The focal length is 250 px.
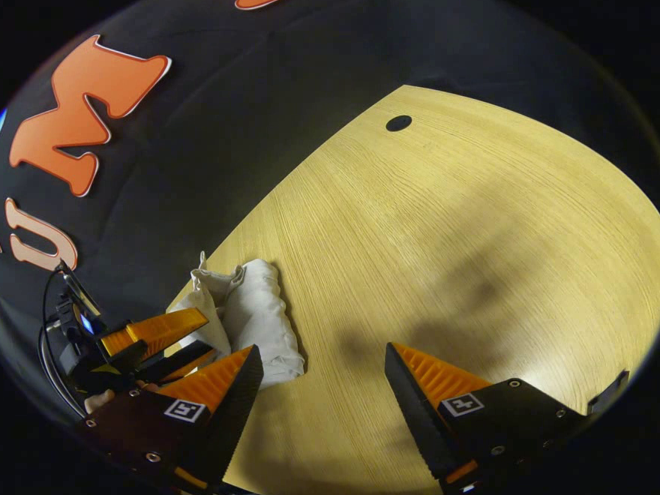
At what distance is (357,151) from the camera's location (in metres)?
0.416

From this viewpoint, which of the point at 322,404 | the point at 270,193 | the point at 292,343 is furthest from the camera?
the point at 270,193

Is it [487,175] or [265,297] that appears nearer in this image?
[487,175]

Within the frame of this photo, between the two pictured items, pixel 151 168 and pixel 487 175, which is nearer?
pixel 487 175

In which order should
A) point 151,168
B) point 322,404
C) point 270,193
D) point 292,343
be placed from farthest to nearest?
1. point 270,193
2. point 151,168
3. point 292,343
4. point 322,404

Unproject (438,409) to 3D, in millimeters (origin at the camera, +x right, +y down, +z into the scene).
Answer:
(45, 74, 69)

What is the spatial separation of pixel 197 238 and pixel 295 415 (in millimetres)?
537

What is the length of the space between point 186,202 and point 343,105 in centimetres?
44.2

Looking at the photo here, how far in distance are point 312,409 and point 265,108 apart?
0.565 meters

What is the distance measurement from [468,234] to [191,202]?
0.544 metres

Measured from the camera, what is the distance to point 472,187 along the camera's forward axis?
0.793 feet

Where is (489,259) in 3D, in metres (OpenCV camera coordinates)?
(0.156, 0.014, 0.197)

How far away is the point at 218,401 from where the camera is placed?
0.075 metres

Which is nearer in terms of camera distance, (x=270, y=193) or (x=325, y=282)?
(x=325, y=282)

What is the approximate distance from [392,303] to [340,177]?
268mm

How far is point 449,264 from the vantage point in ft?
0.731

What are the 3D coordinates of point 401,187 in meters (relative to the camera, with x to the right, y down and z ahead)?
(0.099, -0.092, 0.311)

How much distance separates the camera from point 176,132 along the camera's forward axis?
33.7 cm

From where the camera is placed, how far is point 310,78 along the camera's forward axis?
0.368 meters

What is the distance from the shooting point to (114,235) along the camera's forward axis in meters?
0.421

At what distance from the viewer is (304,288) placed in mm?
331

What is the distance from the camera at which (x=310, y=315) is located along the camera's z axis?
0.301 metres

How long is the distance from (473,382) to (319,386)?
0.206 metres
